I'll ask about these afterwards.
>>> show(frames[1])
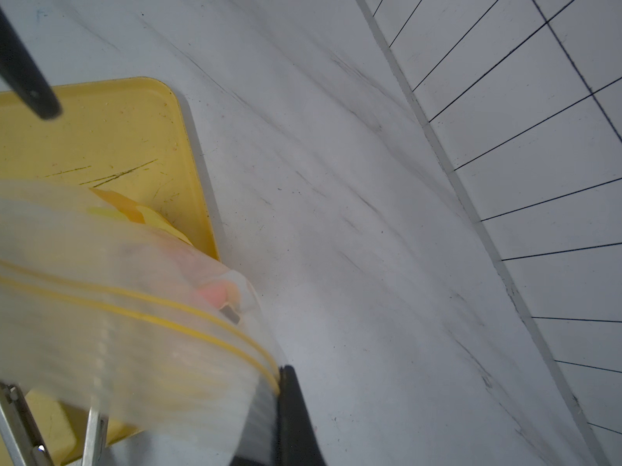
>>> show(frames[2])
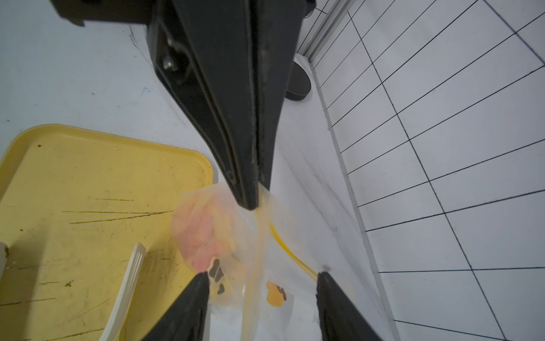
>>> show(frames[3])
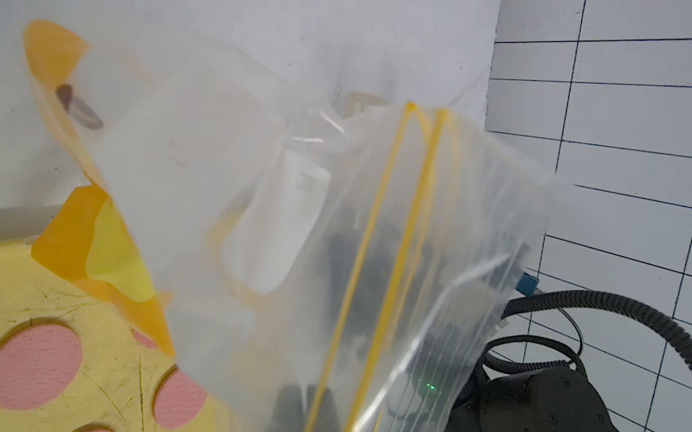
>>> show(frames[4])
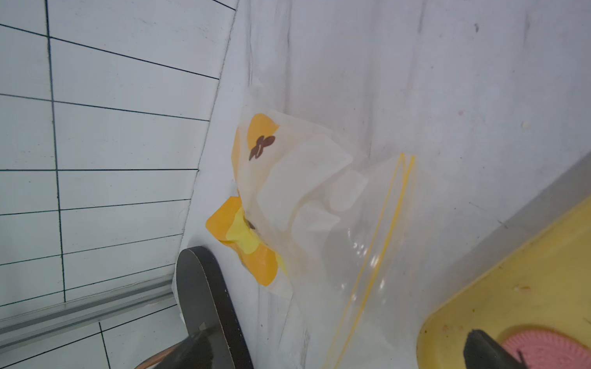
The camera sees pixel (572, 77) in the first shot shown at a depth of 28 cm.
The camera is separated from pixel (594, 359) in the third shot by 68 cm.
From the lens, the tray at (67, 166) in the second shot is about 22 cm away.
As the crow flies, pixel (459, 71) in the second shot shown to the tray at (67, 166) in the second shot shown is 57 cm.
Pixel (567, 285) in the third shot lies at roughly 68 cm from the camera.
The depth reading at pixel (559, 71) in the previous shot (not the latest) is 63 cm.
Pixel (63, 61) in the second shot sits 27 cm from the camera.
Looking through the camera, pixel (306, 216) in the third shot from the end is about 36 cm away.
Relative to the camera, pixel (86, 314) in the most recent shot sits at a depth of 47 cm.
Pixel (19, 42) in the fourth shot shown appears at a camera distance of 25 cm.
